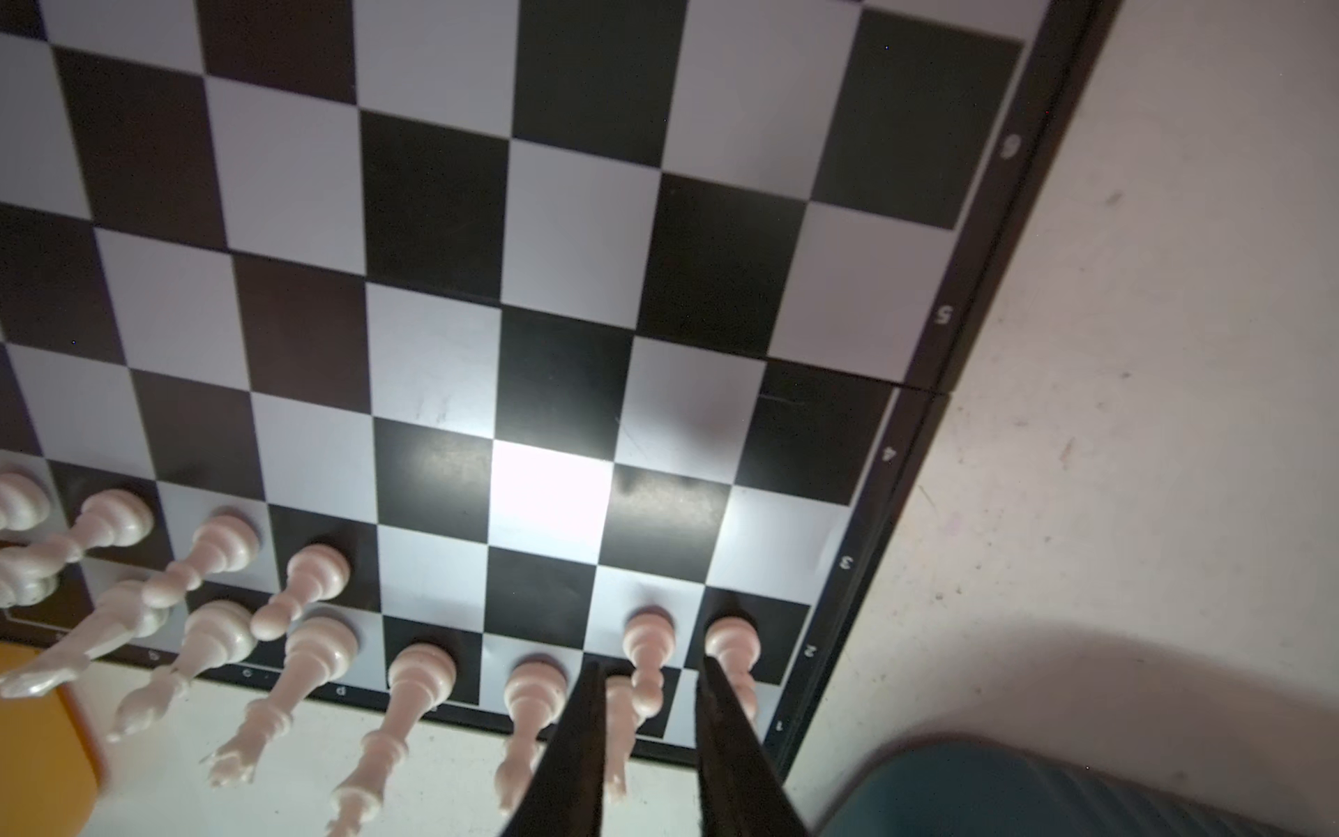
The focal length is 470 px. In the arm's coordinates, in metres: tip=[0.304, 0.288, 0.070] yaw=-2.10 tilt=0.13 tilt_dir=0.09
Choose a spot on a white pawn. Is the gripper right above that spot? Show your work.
White pawn: pixel (648, 635)
Going straight down, the gripper lands at: (649, 553)
Gap right in the picture ≈ 0.001 m
Gap up in the picture ≈ -0.023 m
Picture right, in the arm's axes = (cos(yaw), sin(yaw)) = (cos(-2.10), sin(-2.10)) = (-0.505, -0.863)
Picture up, in the arm's axes = (-sin(yaw), cos(yaw)) = (0.863, -0.505)
Move = gap right × picture right + gap up × picture up = 0.001 × (-0.505, -0.863) + (-0.023) × (0.863, -0.505) = (-0.020, 0.011) m
Goal = tip + move = (0.304, 0.288) + (-0.020, 0.011) = (0.284, 0.299) m
Distance to move = √((-0.020)² + 0.011²) = 0.023 m
Lined up (within 0.02 m)? 0.023 ≥ 0.02, so no
